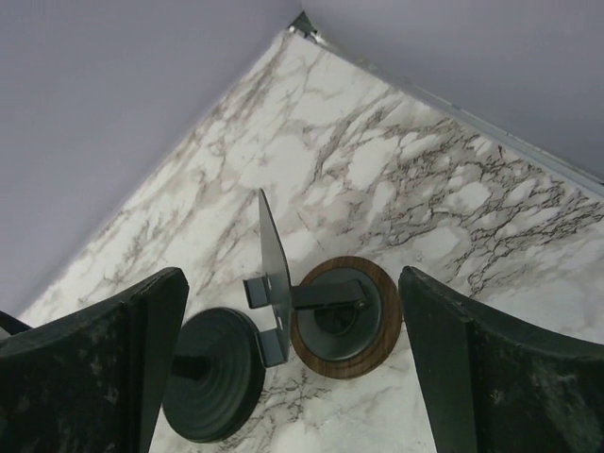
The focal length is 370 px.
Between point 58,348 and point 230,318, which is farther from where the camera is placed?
point 230,318

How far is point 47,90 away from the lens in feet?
1.386

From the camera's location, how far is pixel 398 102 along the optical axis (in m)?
0.348

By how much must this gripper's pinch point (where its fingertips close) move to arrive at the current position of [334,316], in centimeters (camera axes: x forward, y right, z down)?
(13.1, 2.8, 4.7)

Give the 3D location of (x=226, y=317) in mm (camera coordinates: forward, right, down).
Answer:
(330, -70, 79)

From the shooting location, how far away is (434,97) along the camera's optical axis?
1.085 ft

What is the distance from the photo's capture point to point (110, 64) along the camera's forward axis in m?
0.440

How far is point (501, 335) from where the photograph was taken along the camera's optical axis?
0.256ft

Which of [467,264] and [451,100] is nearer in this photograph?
[467,264]

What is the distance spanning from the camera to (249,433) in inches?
11.38

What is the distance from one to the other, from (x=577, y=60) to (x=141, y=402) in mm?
269

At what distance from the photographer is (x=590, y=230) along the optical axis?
0.225 meters

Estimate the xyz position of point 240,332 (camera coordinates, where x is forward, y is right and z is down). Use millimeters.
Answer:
(315, -55, 88)

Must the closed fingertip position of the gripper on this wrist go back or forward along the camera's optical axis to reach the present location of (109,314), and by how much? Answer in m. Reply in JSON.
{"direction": "back", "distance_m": 0.054}

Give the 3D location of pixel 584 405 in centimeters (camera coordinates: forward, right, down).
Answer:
(5.2, 4.0, 2.5)

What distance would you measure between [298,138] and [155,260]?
22.6 cm

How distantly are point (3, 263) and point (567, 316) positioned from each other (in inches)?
25.91

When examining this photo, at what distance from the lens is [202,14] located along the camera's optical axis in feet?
1.499

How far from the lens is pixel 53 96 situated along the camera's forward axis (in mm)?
429

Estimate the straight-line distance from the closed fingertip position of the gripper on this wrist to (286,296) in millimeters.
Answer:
46

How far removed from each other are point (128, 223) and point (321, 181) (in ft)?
1.008

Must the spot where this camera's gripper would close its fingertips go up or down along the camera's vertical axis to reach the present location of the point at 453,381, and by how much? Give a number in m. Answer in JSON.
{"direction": "down", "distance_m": 0.020}

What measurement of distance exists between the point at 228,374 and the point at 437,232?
202mm

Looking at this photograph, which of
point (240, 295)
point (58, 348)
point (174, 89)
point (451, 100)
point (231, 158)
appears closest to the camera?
point (58, 348)

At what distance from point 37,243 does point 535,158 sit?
2.018 ft

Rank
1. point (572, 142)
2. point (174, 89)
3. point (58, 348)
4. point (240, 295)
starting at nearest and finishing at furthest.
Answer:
1. point (58, 348)
2. point (572, 142)
3. point (240, 295)
4. point (174, 89)

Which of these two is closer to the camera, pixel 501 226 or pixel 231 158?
pixel 501 226
